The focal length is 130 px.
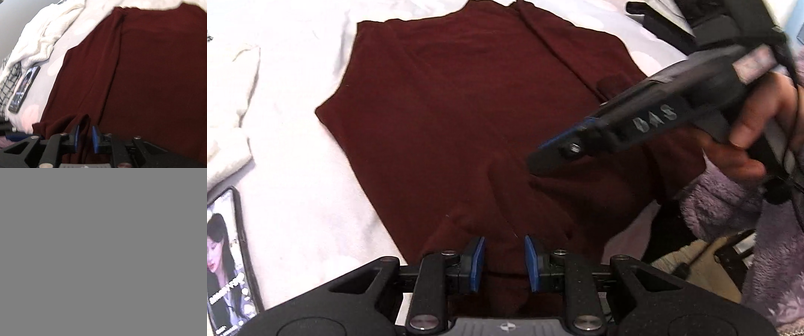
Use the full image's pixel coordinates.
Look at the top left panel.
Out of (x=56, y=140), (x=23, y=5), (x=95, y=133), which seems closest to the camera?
(x=56, y=140)

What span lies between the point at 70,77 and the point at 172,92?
18.0 centimetres

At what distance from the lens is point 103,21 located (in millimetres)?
305

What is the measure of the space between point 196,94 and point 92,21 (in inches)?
13.40

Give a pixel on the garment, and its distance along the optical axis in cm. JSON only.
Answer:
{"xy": [159, 74], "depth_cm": 17.8}

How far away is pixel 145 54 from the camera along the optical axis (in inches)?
8.19

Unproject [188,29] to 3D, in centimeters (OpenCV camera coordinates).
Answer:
(16.0, -10.4, 19.6)

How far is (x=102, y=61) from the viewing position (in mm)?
230

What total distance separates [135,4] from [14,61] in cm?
42.9

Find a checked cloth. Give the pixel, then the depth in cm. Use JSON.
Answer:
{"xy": [5, 90], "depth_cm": 37.1}

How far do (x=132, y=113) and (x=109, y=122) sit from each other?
32 mm

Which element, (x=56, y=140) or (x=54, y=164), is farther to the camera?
(x=56, y=140)

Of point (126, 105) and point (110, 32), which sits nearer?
point (126, 105)

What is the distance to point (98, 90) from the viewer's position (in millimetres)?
204

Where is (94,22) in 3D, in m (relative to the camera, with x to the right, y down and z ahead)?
(-0.023, -0.180, 0.362)

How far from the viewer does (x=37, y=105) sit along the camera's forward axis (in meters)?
0.268

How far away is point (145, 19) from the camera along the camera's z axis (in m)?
0.264

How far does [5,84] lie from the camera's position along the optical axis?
1.245 ft

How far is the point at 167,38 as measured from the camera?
8.11 inches
